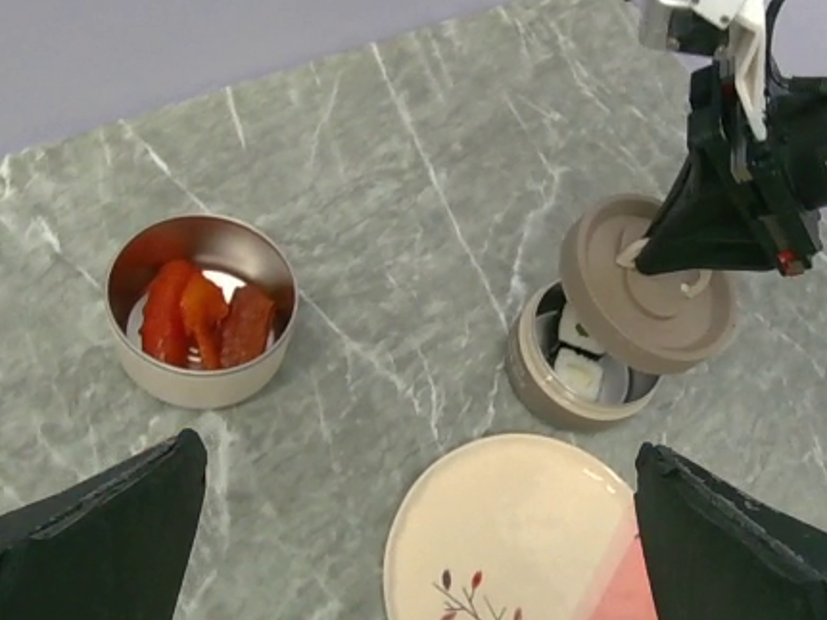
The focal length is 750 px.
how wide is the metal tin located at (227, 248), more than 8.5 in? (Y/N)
N
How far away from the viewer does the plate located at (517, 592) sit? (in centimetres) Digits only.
50.2
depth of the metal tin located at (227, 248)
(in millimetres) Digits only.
508
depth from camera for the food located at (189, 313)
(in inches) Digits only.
19.0
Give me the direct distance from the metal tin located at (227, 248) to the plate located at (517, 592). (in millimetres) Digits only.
303
